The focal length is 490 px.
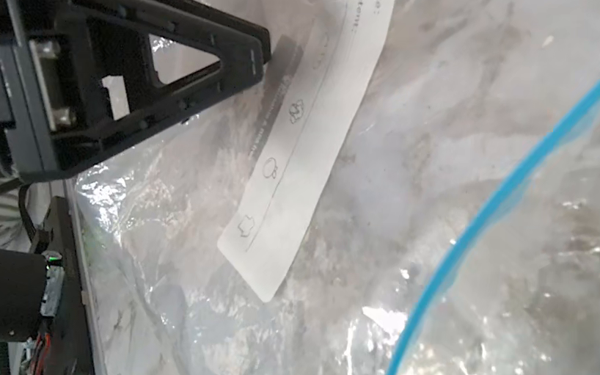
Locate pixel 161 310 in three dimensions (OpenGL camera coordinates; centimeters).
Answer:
(-7.3, -6.3, -28.2)

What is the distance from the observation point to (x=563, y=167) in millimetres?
119

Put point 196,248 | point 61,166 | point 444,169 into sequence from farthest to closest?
point 196,248
point 61,166
point 444,169

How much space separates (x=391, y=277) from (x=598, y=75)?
0.082 m

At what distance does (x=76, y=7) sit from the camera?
0.569 ft

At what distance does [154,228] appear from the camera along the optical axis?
318 millimetres

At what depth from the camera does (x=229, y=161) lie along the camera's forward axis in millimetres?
262

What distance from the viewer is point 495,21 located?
147 millimetres

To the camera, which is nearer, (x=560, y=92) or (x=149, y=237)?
(x=560, y=92)

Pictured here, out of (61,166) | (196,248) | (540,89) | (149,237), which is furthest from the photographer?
(149,237)

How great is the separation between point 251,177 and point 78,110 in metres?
0.079

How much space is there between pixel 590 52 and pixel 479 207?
49 mm

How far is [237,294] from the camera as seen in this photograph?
0.227 metres

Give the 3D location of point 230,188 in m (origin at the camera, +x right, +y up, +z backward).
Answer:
(-0.033, -0.001, -0.254)

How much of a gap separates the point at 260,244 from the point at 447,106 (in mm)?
104

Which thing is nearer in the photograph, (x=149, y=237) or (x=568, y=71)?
(x=568, y=71)

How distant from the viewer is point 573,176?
11.6cm

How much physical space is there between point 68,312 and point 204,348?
0.176 meters

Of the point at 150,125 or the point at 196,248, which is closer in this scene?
the point at 150,125

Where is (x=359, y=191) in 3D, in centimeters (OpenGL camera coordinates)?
(2.3, -0.2, -17.8)

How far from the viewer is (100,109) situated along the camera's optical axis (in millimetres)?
192

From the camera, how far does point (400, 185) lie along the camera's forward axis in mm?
163

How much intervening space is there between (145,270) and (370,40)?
0.641ft
